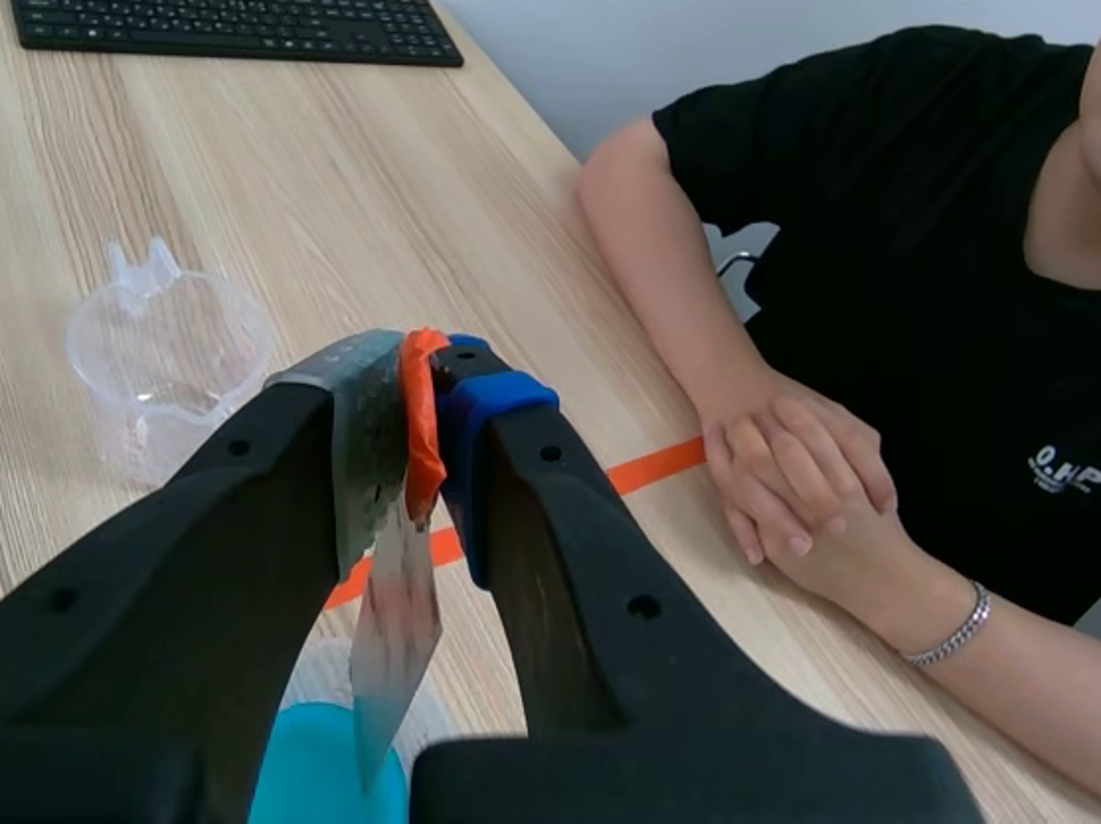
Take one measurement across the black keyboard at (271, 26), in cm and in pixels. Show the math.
Actual size ≈ 41.0 cm
Opposite edges: (13, 4), (452, 42)
Size in the image = √((452 - 13)² + (42 - 4)²) = 441 px
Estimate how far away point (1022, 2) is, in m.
0.73
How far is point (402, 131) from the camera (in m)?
0.72
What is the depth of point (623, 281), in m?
0.65
